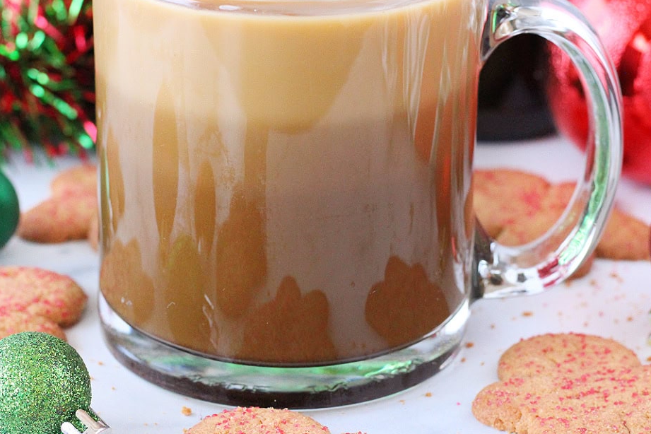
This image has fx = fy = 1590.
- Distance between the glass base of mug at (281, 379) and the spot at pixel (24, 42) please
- 13.7cm
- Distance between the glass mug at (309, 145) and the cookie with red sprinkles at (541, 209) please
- 11.8cm
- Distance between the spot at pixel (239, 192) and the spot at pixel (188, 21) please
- 3.8cm
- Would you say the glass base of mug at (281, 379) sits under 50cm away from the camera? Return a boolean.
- true
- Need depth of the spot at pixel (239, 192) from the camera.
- 33.1cm
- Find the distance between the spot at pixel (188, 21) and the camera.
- 32.2cm
